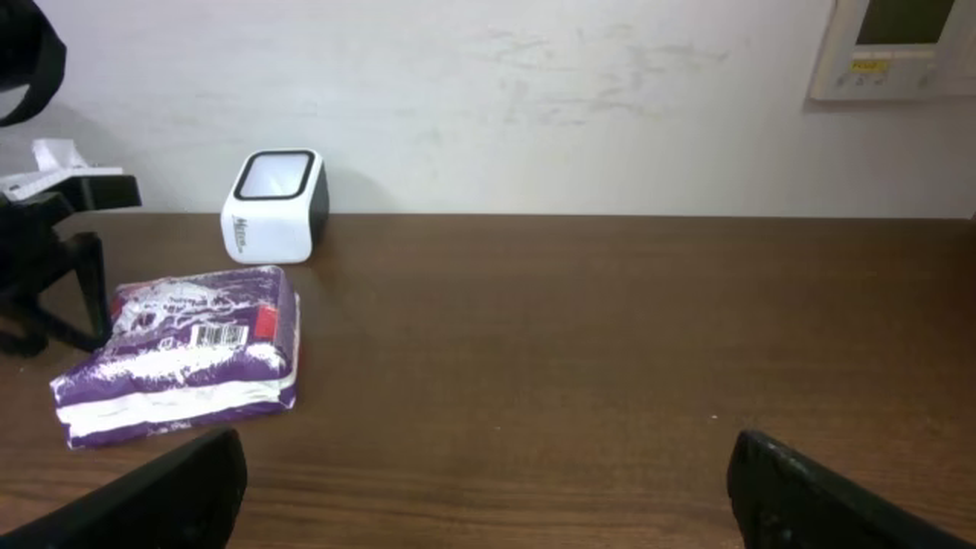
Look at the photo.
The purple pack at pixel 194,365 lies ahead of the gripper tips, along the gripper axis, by 17.6 cm.
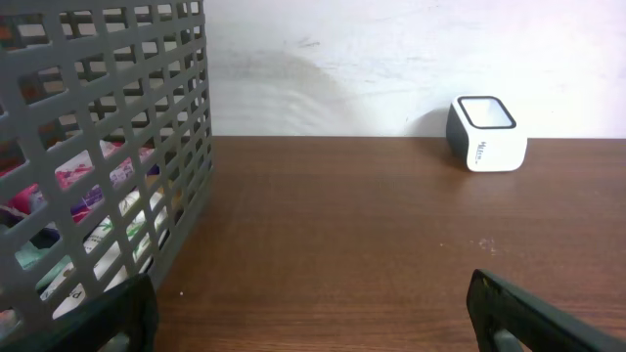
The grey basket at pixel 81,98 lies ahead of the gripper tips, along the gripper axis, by 9.6 cm.
